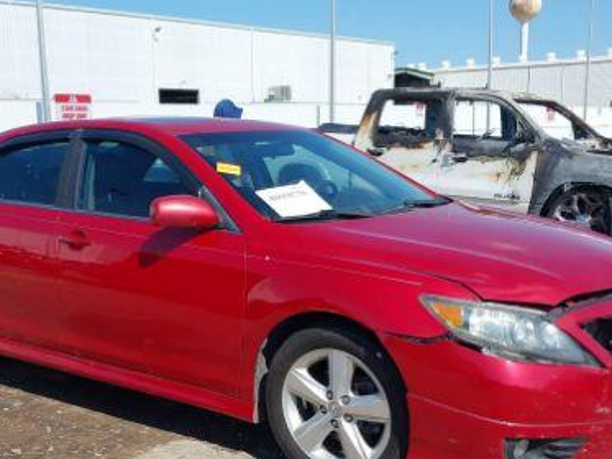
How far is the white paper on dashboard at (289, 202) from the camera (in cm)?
419.9
